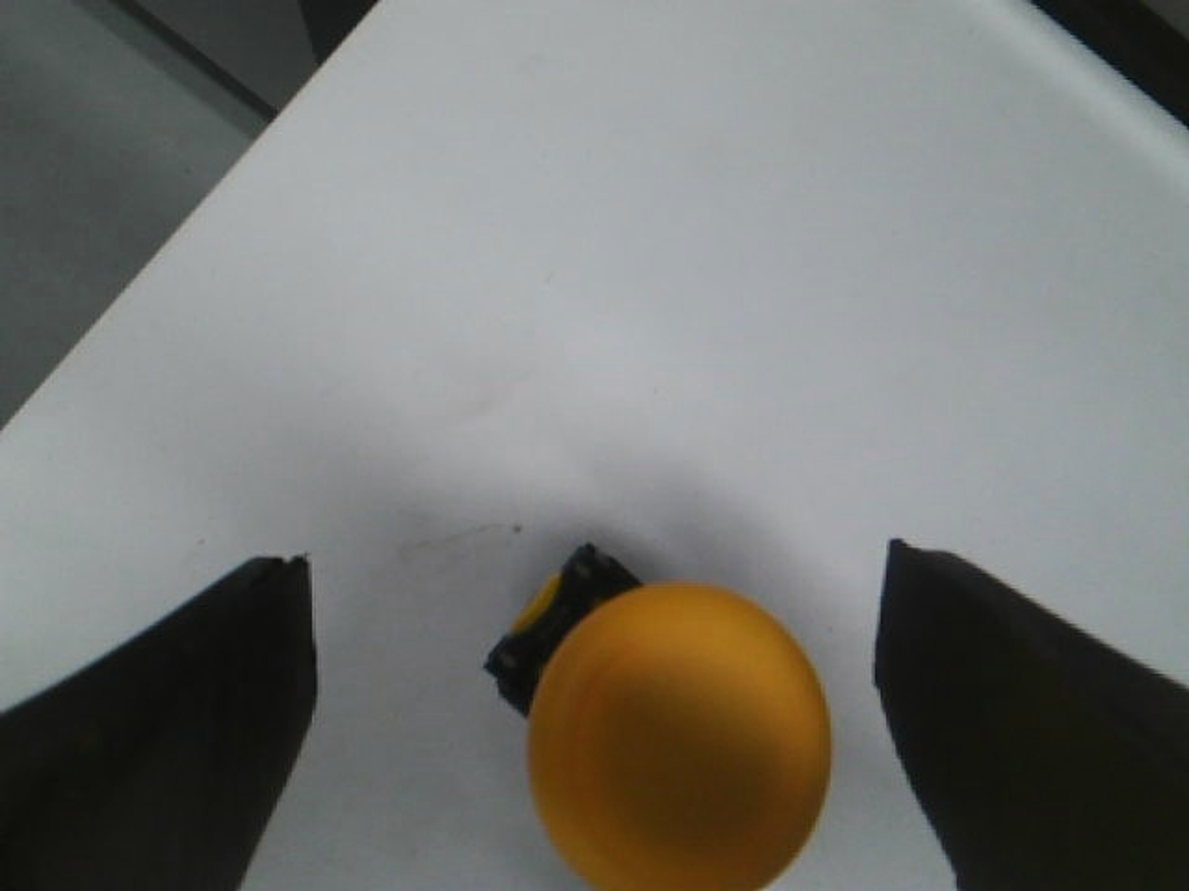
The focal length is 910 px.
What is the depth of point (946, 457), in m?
0.20
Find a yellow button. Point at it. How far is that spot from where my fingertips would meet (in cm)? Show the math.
Where the fingertips would meet: pixel (592, 667), depth: about 11.6 cm
Yellow button: pixel (679, 723), depth: about 11.1 cm
Forward = object depth - fingertip depth = 11.1 - 11.6 = -0.5 cm
Right of the fingertips: about 1.0 cm
Down from the fingertips: about 0.5 cm
Total distance = sqrt(forward^2 + right^2 + down^2) = sqrt((-0.5)^2 + 1.0^2 + 0.5^2) = 1.2 cm
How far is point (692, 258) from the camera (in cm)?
19.8
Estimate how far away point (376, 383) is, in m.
0.18
